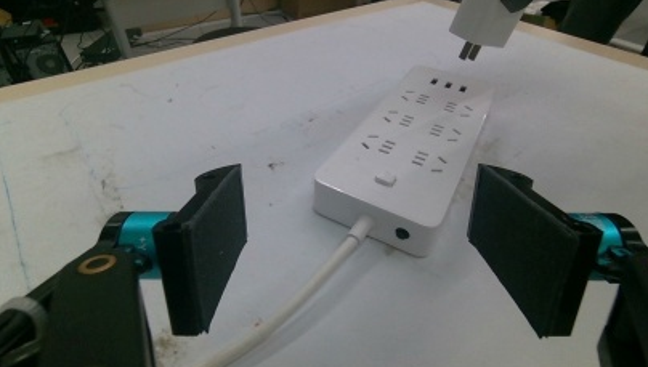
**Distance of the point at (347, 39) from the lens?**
49.7 cm

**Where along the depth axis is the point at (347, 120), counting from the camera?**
33.7 cm

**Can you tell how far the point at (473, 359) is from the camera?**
17.6 cm

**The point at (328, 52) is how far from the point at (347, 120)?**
16.9 cm

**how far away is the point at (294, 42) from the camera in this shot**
48.3 cm

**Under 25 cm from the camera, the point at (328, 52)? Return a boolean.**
False

